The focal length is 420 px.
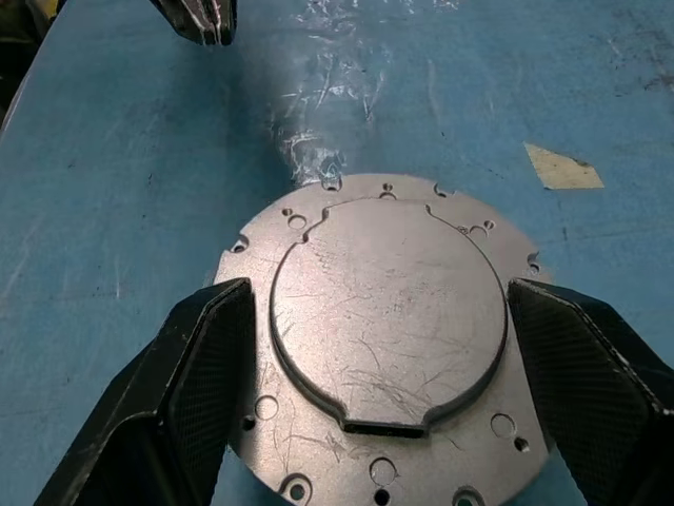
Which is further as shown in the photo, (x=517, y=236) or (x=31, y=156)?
(x=31, y=156)

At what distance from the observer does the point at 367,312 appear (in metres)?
0.09

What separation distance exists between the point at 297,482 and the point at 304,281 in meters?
0.04

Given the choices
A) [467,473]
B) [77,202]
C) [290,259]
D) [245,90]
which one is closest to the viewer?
[467,473]

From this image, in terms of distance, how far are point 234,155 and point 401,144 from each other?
0.258ft

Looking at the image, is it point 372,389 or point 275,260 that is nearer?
point 372,389

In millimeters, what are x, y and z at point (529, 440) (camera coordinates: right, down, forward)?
(39, 36, 82)

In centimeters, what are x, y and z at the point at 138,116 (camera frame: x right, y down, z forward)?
(-10.2, -7.3, 21.5)

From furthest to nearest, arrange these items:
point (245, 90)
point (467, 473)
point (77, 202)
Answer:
point (245, 90), point (77, 202), point (467, 473)

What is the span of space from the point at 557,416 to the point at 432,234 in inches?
1.85

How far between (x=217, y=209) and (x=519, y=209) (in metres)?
0.13

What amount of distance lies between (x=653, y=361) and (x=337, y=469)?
0.183 ft

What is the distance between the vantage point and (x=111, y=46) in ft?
0.83

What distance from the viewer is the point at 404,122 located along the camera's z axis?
0.663ft

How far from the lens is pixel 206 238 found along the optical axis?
16.9 centimetres

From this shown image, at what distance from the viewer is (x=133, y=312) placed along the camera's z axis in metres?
0.15

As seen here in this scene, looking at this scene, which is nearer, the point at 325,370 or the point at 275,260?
the point at 325,370

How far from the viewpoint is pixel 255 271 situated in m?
0.10

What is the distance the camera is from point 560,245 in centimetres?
16.0

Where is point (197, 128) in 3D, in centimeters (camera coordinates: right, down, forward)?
(-6.8, -6.4, 20.7)

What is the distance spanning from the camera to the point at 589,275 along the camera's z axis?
0.15 meters

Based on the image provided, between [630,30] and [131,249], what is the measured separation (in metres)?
0.29

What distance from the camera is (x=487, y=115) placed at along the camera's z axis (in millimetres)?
202
